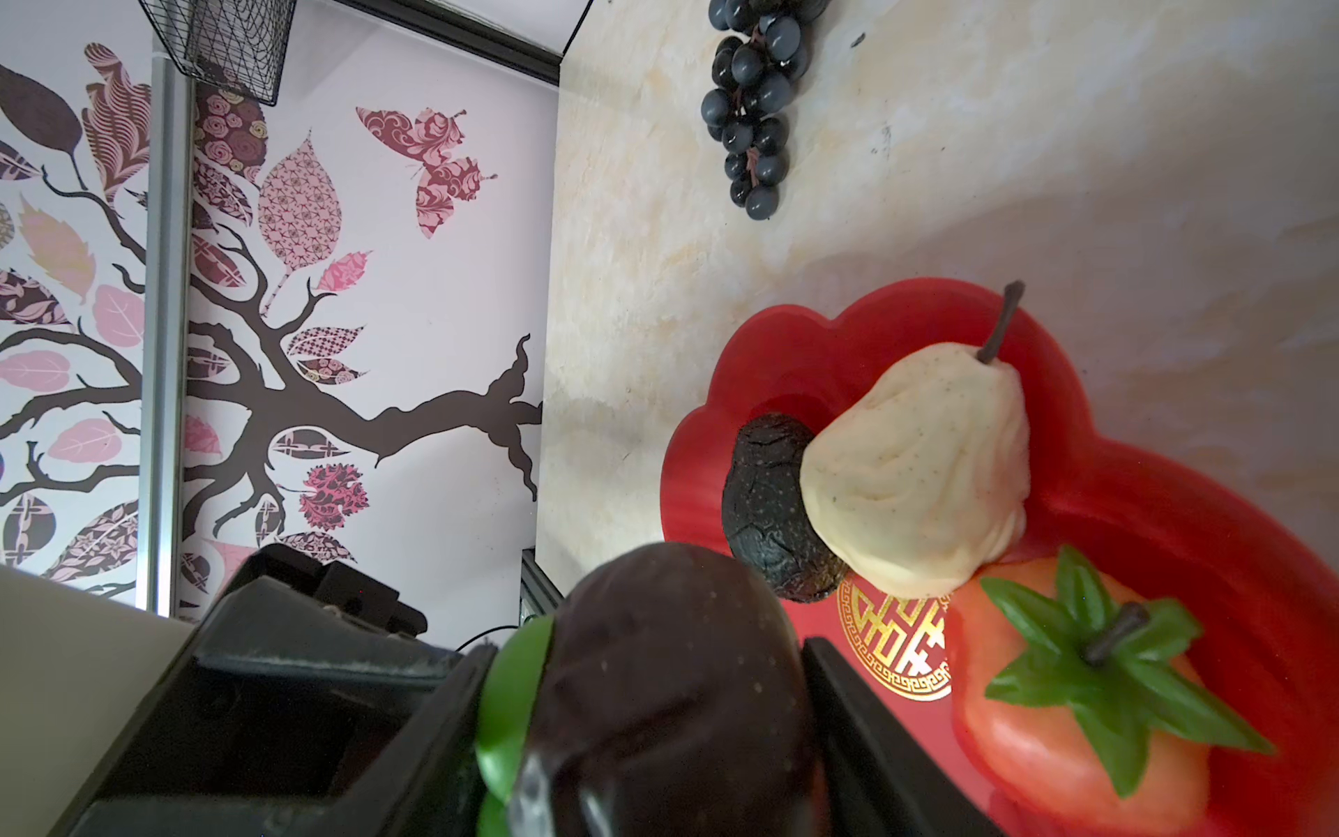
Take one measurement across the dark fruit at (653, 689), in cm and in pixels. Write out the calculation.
Real span ≈ 4.1 cm
Opposite edges: (540, 689), (807, 689)
Span in the image = 807 − 540 = 267 px
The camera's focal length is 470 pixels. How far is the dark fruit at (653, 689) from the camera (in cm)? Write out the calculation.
Distance from the camera = focal length × real span ÷ span in the image = 470 × 4.1 ÷ 267 = 7.2 cm
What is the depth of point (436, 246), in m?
0.69
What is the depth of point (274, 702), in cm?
13.2
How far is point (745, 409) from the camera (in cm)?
24.8
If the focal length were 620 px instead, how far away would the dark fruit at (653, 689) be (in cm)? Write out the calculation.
Distance from the camera = focal length × real span ÷ span in the image = 620 × 4.1 ÷ 267 = 9.5 cm
